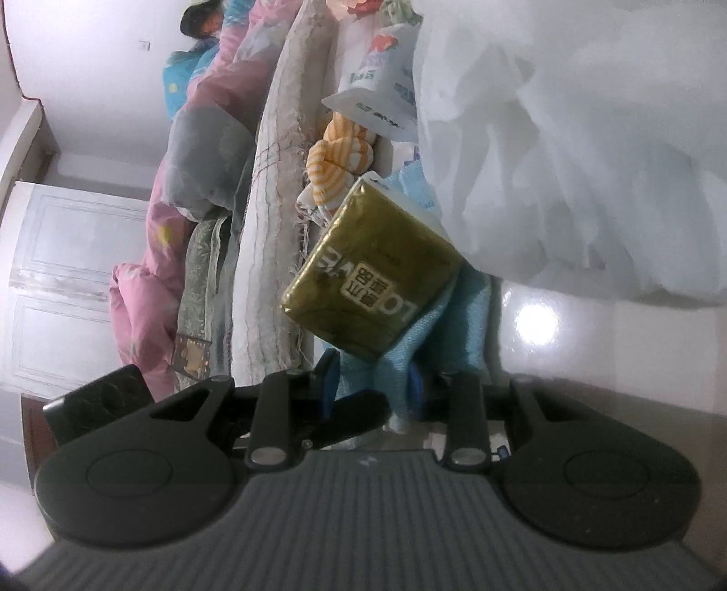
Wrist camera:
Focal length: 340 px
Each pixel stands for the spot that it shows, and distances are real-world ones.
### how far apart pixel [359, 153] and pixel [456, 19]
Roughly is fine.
Approx. 184 mm

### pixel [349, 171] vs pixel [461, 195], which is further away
Pixel [349, 171]

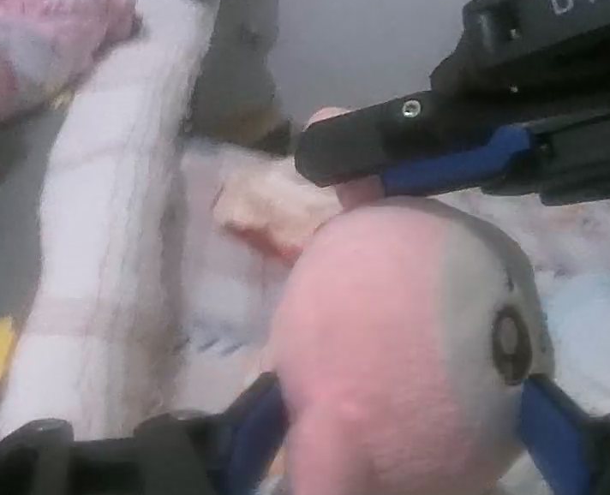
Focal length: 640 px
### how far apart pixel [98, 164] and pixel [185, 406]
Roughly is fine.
Approx. 258 mm

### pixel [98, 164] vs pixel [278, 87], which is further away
Pixel [278, 87]

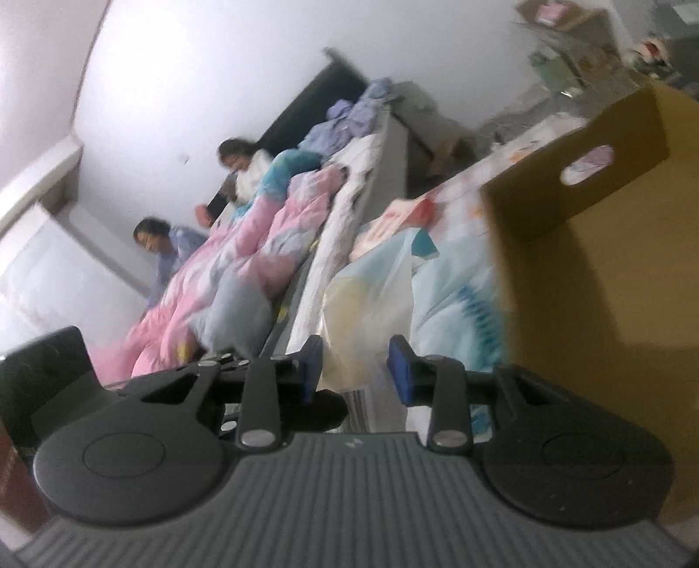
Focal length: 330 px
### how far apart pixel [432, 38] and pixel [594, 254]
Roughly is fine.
Approx. 1700 mm

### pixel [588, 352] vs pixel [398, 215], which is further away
Pixel [398, 215]

